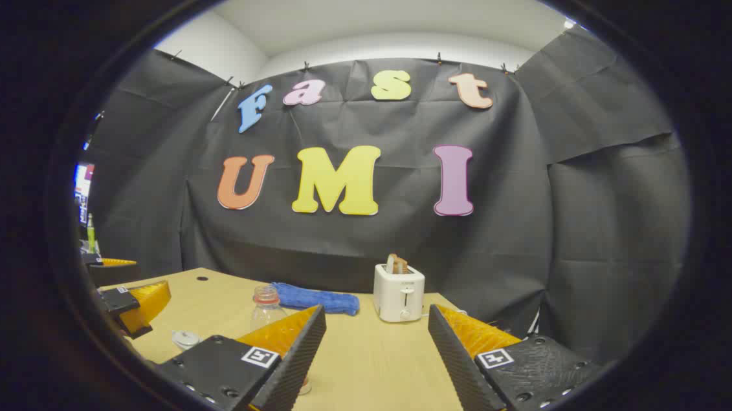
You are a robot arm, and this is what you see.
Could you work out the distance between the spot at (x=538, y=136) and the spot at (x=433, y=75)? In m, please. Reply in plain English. My estimate is 0.675 metres.
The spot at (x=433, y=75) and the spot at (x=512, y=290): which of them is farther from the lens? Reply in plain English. The spot at (x=433, y=75) is the farther one.
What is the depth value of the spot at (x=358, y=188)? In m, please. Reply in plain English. Looks like 0.789 metres.
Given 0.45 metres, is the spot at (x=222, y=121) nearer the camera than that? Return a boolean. false
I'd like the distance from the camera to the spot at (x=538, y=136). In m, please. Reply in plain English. It's roughly 0.638 metres from the lens.
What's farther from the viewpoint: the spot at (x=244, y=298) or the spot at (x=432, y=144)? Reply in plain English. the spot at (x=432, y=144)
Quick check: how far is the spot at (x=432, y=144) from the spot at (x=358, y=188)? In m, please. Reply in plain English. That's roughly 0.358 metres.
